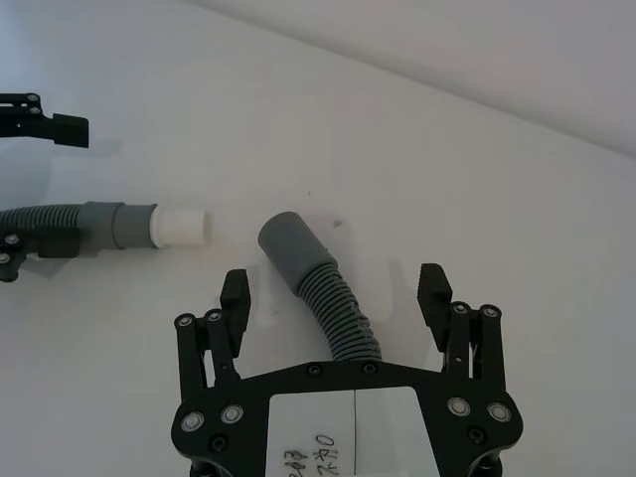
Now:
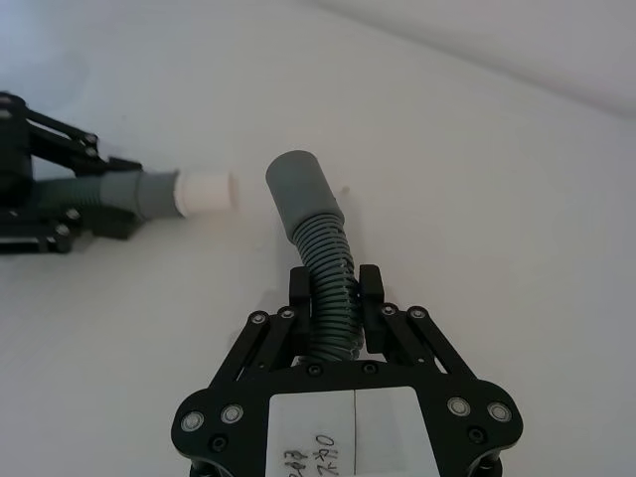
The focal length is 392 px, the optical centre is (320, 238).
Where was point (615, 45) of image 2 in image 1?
[559, 122]
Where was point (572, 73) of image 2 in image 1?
[525, 145]
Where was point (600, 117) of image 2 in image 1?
[549, 184]
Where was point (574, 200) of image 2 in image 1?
[529, 258]
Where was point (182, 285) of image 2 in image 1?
hidden
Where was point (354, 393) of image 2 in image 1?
on the gripper
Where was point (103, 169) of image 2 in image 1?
moved
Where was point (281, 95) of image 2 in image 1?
[271, 163]
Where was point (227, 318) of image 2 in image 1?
hidden
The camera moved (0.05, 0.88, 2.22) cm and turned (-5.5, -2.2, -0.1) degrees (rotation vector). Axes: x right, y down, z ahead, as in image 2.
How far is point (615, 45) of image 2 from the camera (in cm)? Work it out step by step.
Same point in image 1: (559, 122)
Lens distortion: small
Corrected for the turn = (559, 122) rotated by (5.5, 2.2, 0.1) degrees = (589, 77)
Disparity in y = 77 - 45 = 32 px
Pixels from centre = 77 - 238 = -161 px
Depth = (focal length * move down - pixels from centre * move ahead) / disparity = (392 * 0.88 - (-161) * 2.22) / 32 = (344.96 - (-357.42)) / 32 = 702.38 / 32 = 21.9 cm
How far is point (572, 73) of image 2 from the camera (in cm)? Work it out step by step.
Same point in image 1: (525, 145)
Lens distortion: small
Corrected for the turn = (525, 145) rotated by (5.5, 2.2, 0.1) degrees = (551, 102)
Disparity in y = 102 - 73 = 29 px
Pixels from centre = 102 - 238 = -136 px
Depth = (focal length * move down - pixels from centre * move ahead) / disparity = (392 * 0.88 - (-136) * 2.22) / 29 = (344.96 - (-301.92)) / 29 = 646.88 / 29 = 22.3 cm
